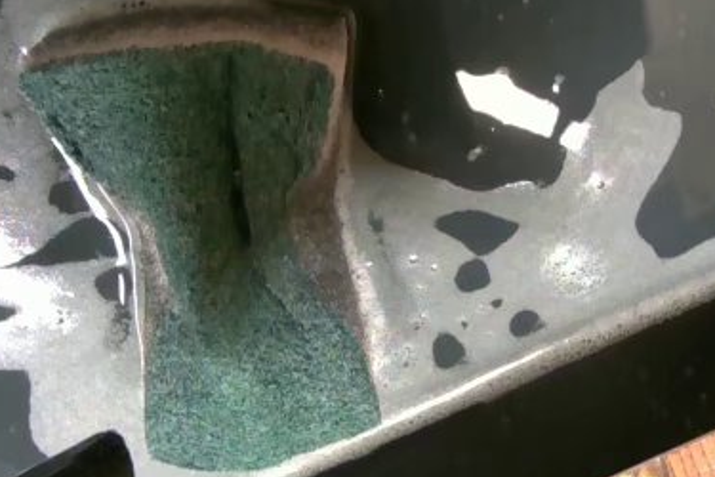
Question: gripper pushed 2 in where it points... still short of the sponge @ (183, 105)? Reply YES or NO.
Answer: NO

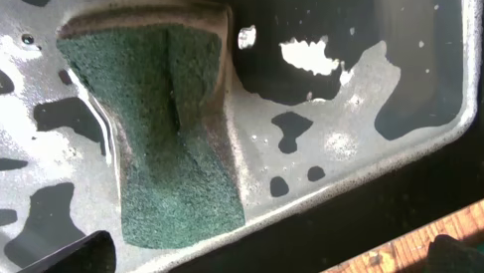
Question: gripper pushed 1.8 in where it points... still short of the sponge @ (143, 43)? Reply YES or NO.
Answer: NO

